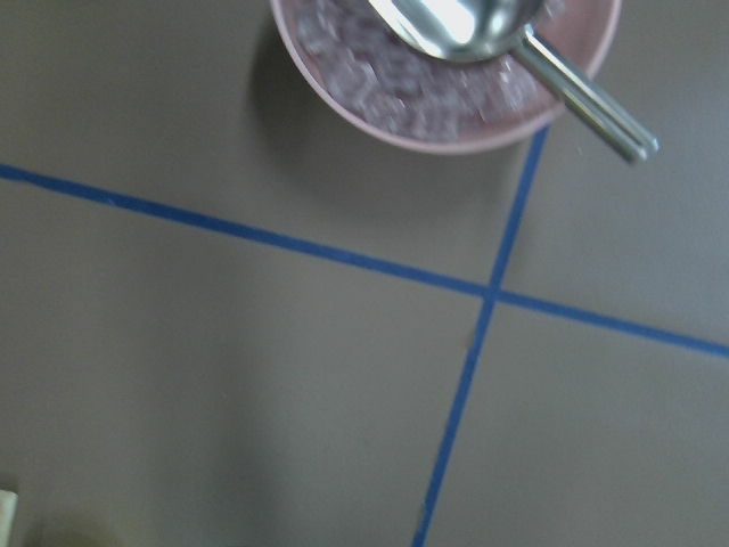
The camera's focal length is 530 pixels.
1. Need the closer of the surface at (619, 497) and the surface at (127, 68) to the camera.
The surface at (127, 68)
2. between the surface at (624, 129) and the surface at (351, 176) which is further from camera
The surface at (351, 176)
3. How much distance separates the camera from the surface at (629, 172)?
~414 mm
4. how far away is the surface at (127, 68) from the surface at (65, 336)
~194 mm
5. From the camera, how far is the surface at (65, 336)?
~377 mm
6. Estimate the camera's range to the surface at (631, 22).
~402 mm
